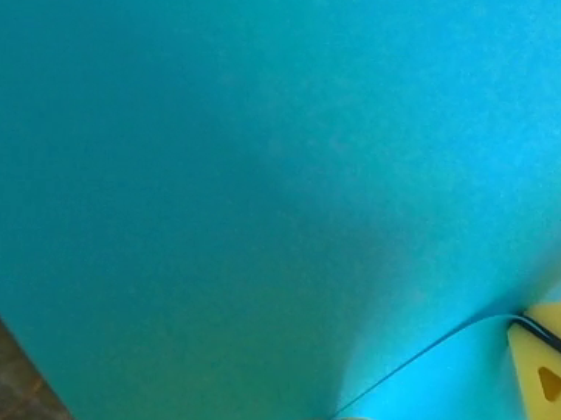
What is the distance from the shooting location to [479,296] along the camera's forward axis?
10.1cm

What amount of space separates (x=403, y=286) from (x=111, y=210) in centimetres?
4.9

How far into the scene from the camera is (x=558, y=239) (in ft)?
0.36

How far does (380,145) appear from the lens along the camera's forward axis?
0.07m

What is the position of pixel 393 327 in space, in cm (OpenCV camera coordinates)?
(1.8, 1.8, 8.9)

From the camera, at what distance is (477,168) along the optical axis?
8.0 centimetres

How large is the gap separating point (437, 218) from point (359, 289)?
1.5cm

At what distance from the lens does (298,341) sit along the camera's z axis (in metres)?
0.08

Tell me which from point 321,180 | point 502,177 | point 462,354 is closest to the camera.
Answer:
point 321,180

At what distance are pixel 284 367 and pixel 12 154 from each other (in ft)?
0.15

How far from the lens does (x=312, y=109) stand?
57 millimetres

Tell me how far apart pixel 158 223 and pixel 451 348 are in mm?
70

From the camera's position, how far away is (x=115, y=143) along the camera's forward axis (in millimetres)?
47

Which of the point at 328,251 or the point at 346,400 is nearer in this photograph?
the point at 328,251

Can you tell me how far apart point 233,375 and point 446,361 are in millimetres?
51

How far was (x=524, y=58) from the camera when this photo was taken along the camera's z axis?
0.240 ft

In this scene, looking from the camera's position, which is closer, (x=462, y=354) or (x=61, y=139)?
(x=61, y=139)

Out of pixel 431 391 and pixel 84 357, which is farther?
pixel 431 391

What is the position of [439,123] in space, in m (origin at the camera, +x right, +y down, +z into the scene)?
(0.019, -0.011, 0.070)

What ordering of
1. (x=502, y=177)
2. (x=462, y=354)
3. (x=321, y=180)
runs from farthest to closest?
1. (x=462, y=354)
2. (x=502, y=177)
3. (x=321, y=180)

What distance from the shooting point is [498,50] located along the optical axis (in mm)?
69

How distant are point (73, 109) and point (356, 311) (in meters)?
0.05

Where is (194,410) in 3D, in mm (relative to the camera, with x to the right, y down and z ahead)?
(-10, 24, 70)
